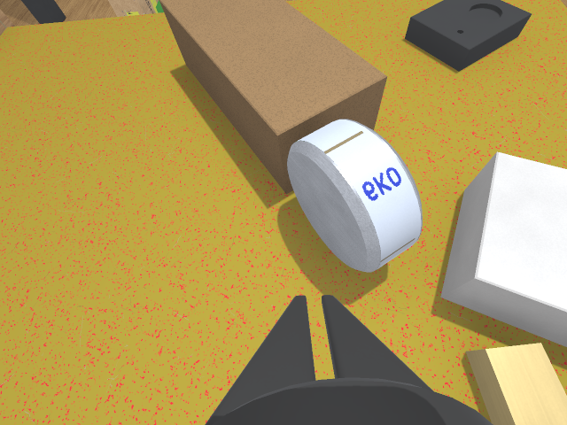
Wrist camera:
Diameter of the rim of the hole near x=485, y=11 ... 29 mm
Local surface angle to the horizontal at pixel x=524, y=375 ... 0 degrees
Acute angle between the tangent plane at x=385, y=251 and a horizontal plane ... 72 degrees
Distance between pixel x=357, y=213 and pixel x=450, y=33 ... 249 mm
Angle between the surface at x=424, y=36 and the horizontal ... 90 degrees
